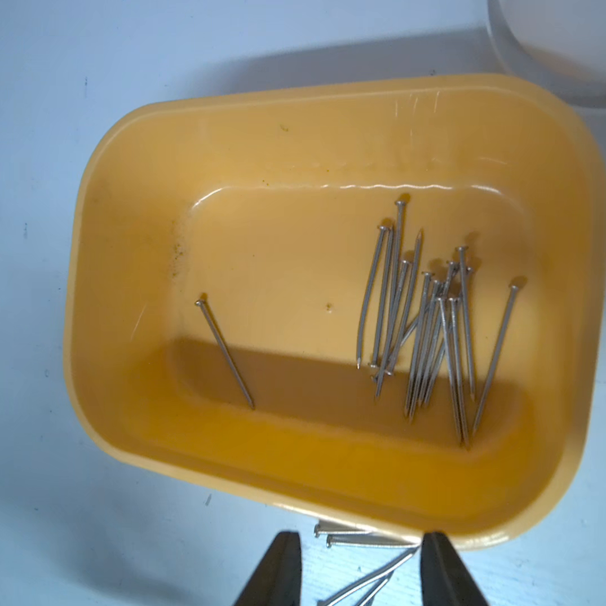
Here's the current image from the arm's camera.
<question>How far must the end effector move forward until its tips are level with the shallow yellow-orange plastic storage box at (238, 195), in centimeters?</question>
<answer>about 18.6 cm</answer>
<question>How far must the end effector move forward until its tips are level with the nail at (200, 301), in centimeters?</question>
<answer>about 16.3 cm</answer>
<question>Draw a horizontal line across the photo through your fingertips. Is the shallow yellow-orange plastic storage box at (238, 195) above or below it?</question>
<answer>above</answer>
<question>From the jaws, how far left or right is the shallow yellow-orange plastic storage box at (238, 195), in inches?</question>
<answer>3.0 in left</answer>
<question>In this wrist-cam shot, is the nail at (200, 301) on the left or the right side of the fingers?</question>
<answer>left</answer>
